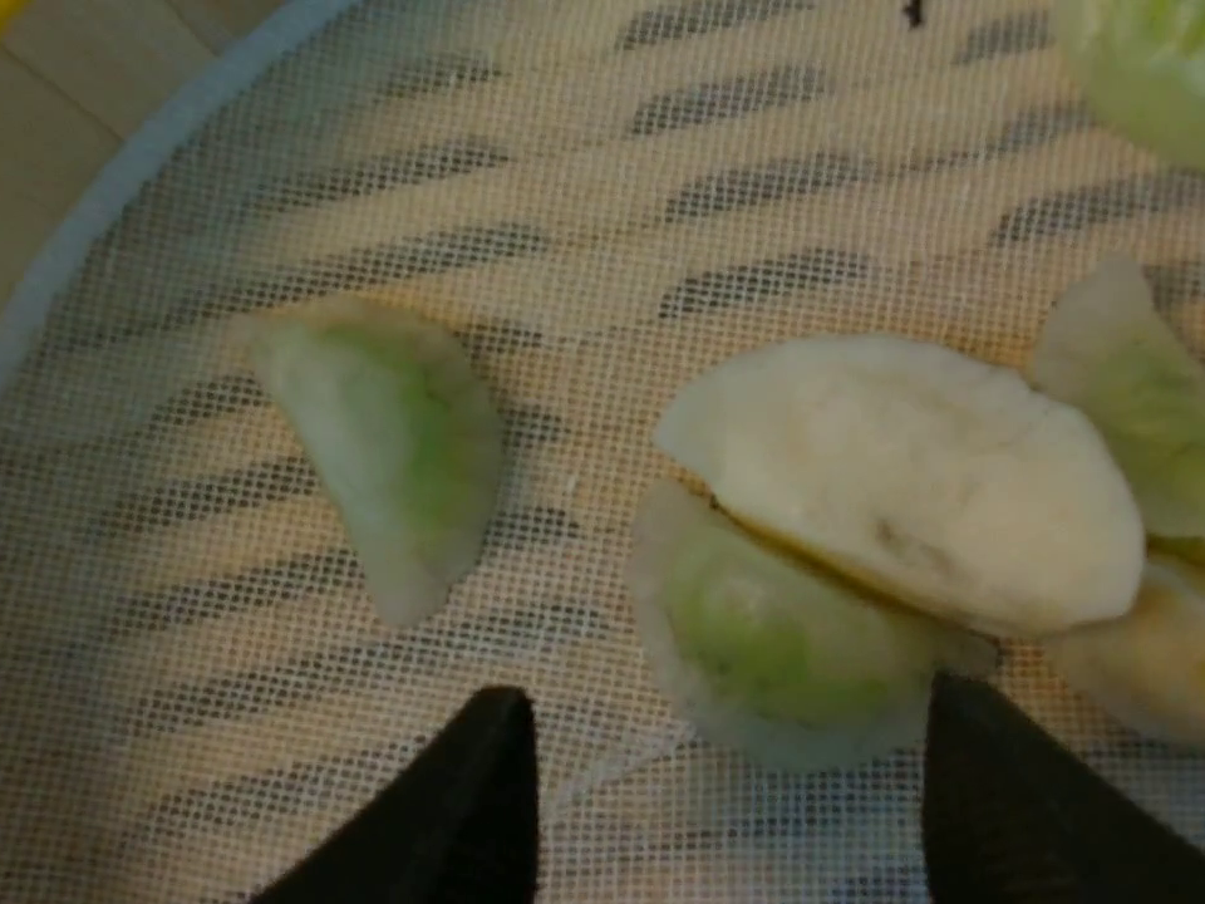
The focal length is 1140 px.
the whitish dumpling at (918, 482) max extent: 0.055 m.
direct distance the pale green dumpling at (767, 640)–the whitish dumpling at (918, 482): 0.025 m.
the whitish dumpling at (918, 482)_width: 0.030 m.
